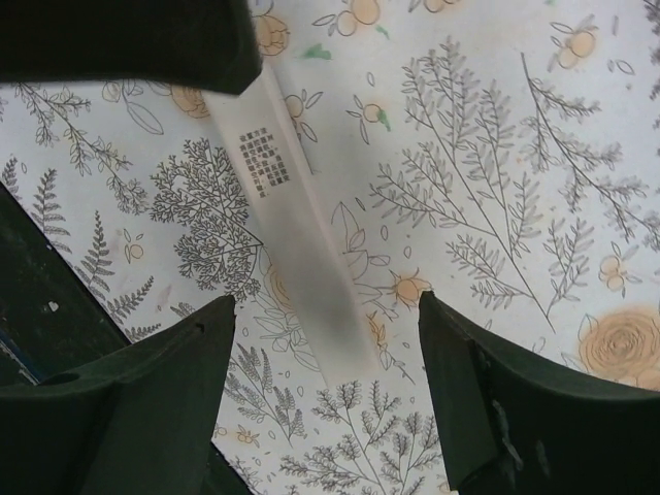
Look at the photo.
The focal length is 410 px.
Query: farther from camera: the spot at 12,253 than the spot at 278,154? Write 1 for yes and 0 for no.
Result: 1
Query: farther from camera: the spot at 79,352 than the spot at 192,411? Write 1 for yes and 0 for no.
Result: 1
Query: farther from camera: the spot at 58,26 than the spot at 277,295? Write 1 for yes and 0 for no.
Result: 0
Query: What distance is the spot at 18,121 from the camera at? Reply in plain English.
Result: Estimated at 7.7 inches.
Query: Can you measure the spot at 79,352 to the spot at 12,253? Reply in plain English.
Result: 2.6 inches or so.
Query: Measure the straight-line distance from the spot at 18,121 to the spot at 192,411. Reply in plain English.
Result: Looks like 7.2 inches.
